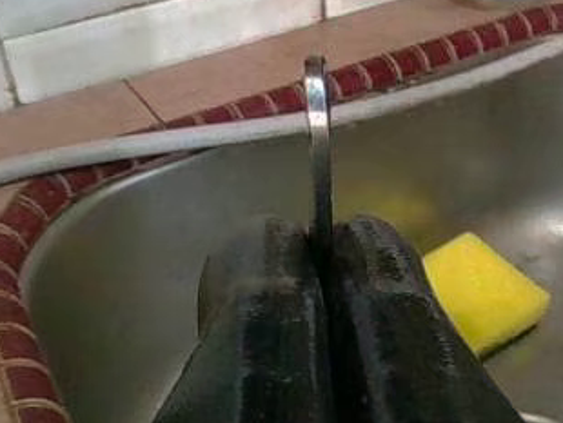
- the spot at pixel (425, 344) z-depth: 70 millimeters
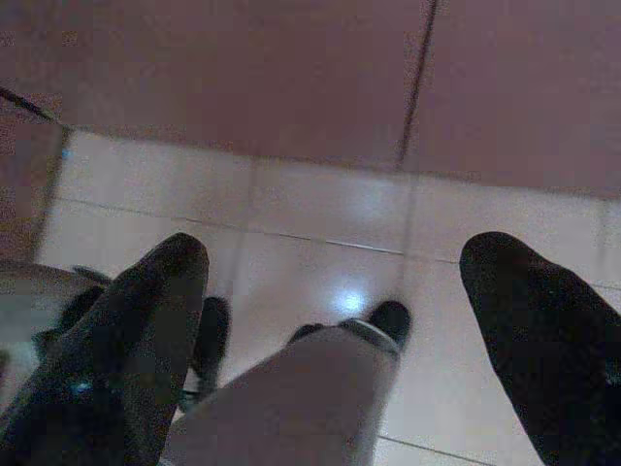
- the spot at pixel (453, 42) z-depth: 319 millimeters
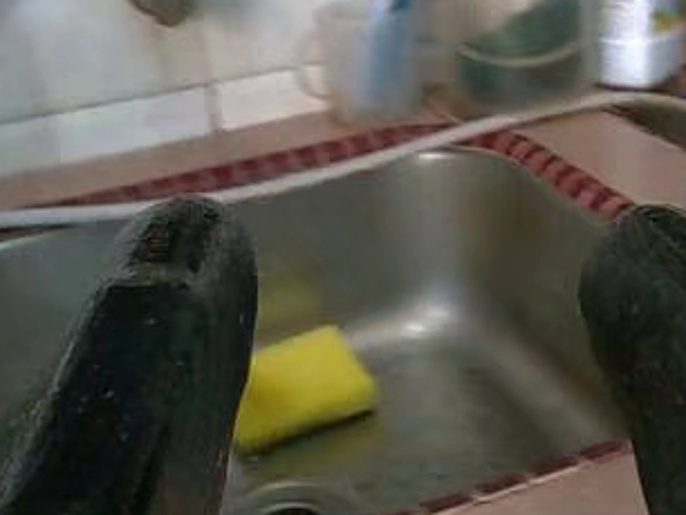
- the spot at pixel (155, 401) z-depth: 65 millimeters
